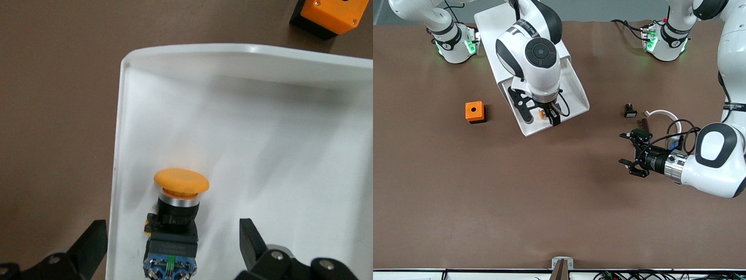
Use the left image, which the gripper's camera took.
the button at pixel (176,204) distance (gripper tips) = 19mm
